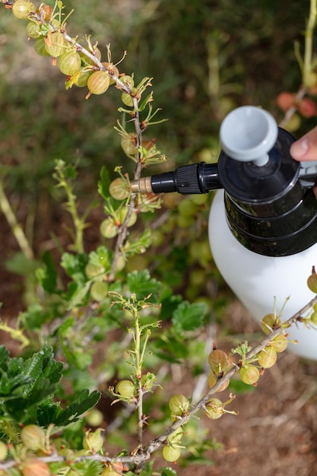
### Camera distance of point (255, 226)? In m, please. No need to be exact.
0.59 meters.

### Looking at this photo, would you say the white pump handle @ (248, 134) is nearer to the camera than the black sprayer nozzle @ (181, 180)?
Yes.

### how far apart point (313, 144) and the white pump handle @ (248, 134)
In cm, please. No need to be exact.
6 centimeters.

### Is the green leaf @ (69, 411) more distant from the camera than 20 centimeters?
Yes.

